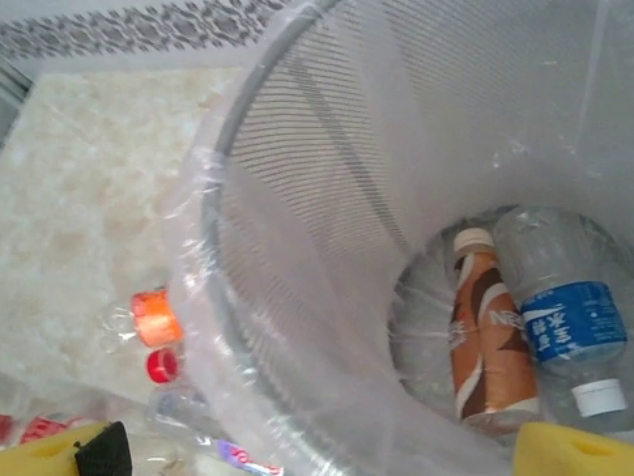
1. I'd like the distance from the camera to the surface at x=178, y=377. I need it in mm.
488 mm
2. I'd like the distance from the camera to the bin at x=330, y=131. I need it in mm.
297 mm
3. I'd like the distance from the camera to the surface at x=64, y=115. I need it in mm.
765 mm
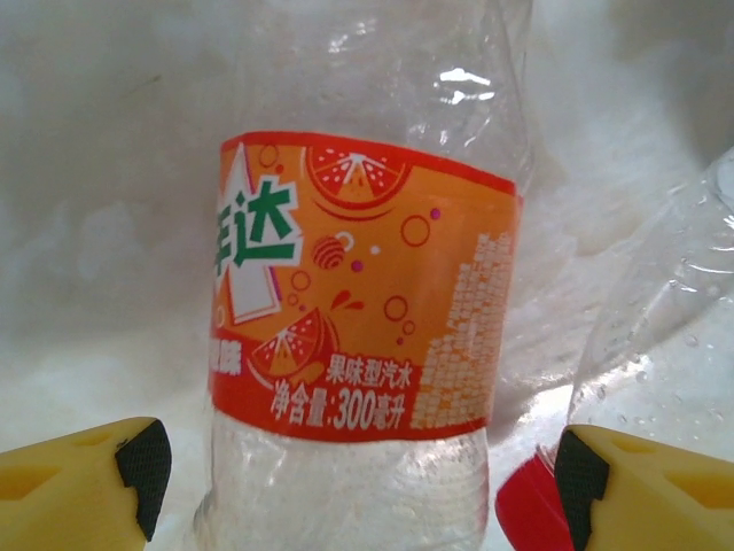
4. I'd like the distance from the camera to the red cap at x=522, y=511. I need it in mm.
97 mm
5. I'd like the distance from the camera to the surface at x=158, y=398. I need it in mm.
121 mm
6. I'd like the distance from the camera to the surface at x=436, y=72. I need it in mm.
107 mm
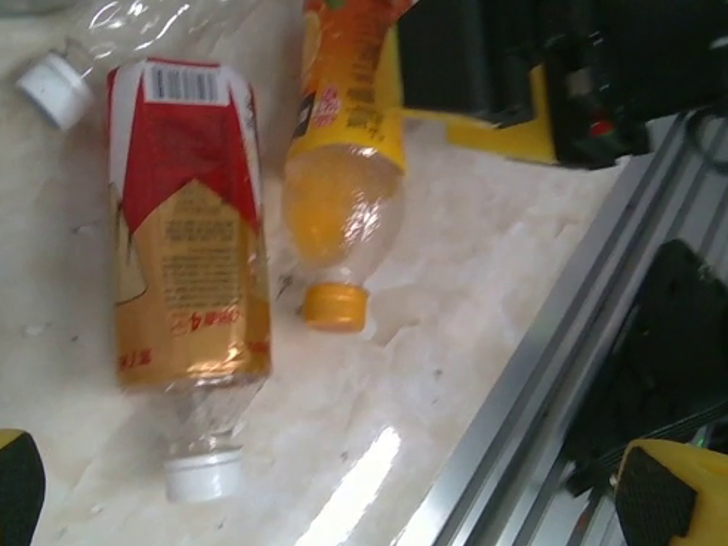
7. I'd like the distance from the camera to the red-label amber bottle at x=187, y=247. I need it in mm.
221 mm
8. I'd like the distance from the camera to the surface at x=409, y=261. I need it in mm.
343 mm
9. I'd like the distance from the camera to the surface at x=77, y=163. I need it in mm.
273 mm
